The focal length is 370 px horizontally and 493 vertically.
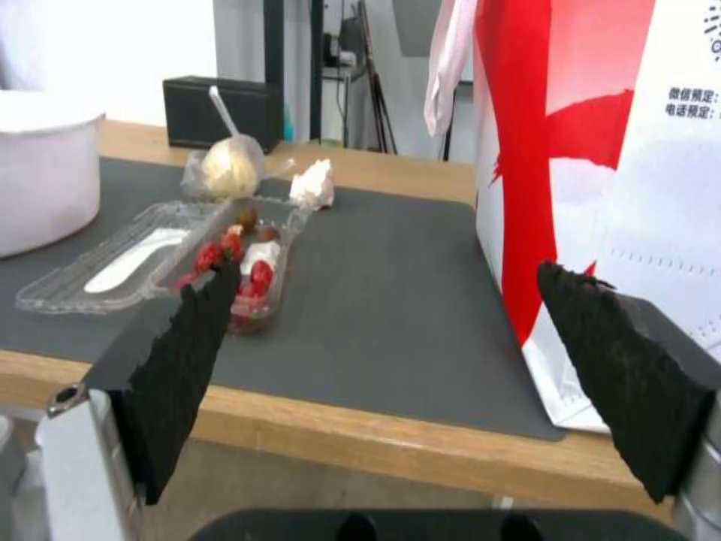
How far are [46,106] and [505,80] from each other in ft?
1.809

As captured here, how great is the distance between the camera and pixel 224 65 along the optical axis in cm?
88.8

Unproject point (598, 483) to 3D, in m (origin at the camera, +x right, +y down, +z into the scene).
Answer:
(0.152, 0.102, 0.230)

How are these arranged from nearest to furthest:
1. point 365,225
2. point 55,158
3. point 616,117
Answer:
point 616,117
point 55,158
point 365,225

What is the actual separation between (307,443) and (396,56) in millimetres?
3146

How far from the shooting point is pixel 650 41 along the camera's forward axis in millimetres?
188

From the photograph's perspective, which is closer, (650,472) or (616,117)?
(650,472)

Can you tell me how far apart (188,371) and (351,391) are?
0.586ft

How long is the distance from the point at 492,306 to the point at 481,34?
0.192m

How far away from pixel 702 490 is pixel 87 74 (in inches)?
45.61

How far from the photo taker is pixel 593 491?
0.231 metres

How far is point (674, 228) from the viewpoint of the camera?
21.3 centimetres

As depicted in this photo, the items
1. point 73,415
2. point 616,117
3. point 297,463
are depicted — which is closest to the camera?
point 73,415

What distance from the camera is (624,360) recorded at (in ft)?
0.296

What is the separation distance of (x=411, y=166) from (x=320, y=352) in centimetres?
54.3

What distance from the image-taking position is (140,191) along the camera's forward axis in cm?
52.3

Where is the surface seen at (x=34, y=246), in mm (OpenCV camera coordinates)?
(-332, -19, 368)

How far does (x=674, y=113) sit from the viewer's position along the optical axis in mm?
193

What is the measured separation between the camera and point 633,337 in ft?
0.286

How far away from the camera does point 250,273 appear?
36.2 centimetres

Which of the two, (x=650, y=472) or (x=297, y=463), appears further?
(x=297, y=463)

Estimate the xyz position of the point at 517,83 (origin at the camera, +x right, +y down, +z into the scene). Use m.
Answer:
(0.110, -0.098, 0.254)

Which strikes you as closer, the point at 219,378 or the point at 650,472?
the point at 650,472
